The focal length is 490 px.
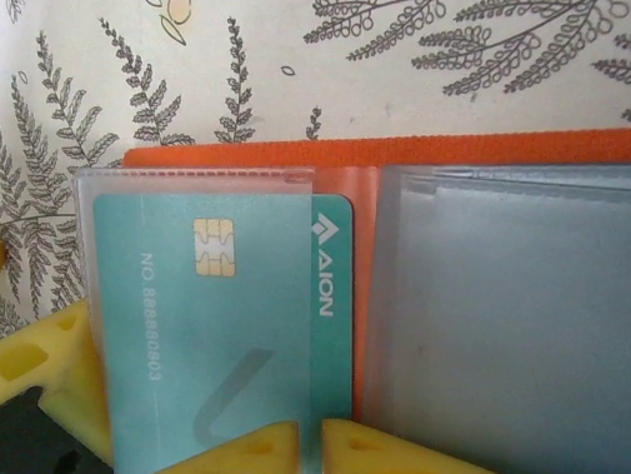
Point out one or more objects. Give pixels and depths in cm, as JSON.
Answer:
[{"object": "teal credit card", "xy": [220, 322], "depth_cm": 9.2}, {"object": "card holder", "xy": [276, 155], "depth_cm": 9.8}]

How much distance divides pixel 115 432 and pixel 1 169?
0.103 metres

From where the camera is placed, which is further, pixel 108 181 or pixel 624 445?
pixel 108 181

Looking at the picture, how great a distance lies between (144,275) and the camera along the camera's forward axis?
0.315 feet

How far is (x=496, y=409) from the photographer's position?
0.075 meters

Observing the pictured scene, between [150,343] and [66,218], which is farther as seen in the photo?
[66,218]

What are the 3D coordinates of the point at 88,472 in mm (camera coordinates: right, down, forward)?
(-50, 52, 103)

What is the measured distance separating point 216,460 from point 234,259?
3.4cm

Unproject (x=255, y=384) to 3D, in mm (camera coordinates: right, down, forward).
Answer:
(-11, 28, 92)

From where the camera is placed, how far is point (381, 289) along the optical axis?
0.083m

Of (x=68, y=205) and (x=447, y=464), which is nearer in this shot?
(x=447, y=464)

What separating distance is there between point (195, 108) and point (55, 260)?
75 mm

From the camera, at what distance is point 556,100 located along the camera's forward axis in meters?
0.072

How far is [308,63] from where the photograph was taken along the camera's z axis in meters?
0.093

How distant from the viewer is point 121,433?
105mm

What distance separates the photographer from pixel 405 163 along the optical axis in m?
0.084

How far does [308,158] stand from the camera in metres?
0.093
